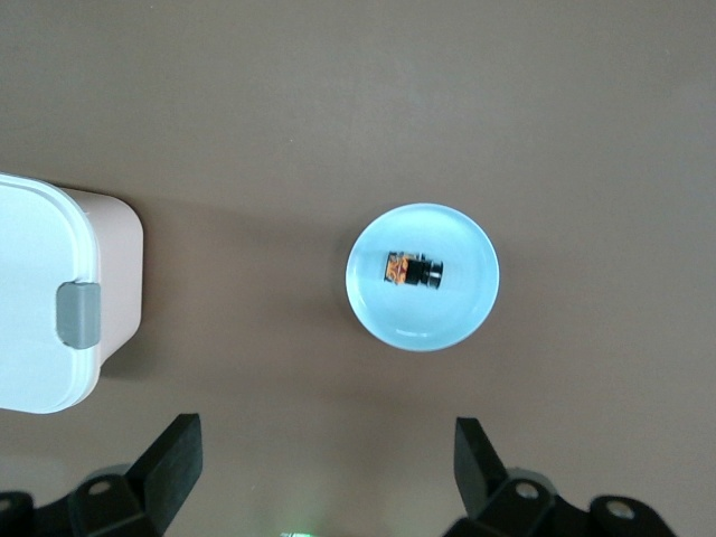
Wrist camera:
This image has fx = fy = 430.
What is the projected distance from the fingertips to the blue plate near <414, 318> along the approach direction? Roughly 37.4 centimetres
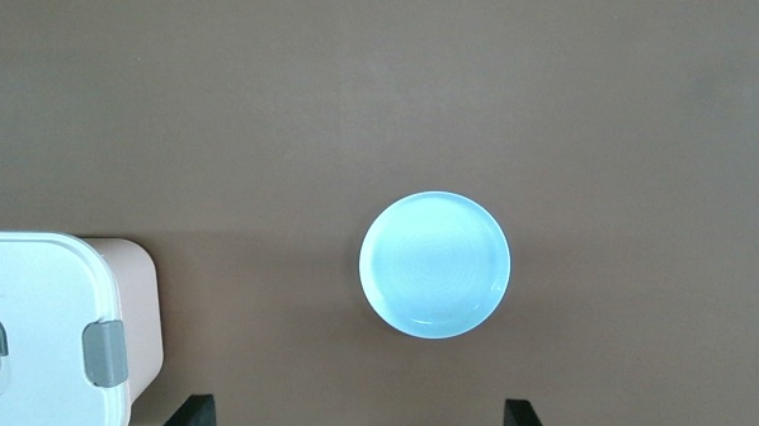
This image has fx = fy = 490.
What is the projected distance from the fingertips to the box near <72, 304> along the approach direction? Roughly 30.8 centimetres
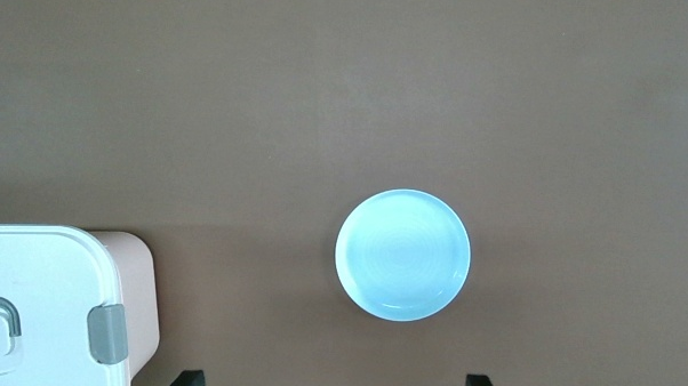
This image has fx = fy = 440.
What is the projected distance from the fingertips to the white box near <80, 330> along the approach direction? Roughly 31.2 centimetres
